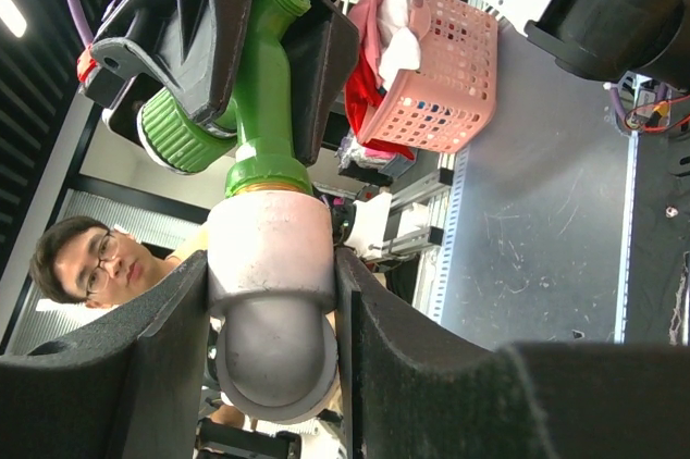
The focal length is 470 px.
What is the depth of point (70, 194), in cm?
384.4
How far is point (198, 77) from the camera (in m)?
0.146
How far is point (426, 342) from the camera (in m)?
0.074
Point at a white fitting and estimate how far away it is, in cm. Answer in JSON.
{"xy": [269, 238], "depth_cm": 12.1}
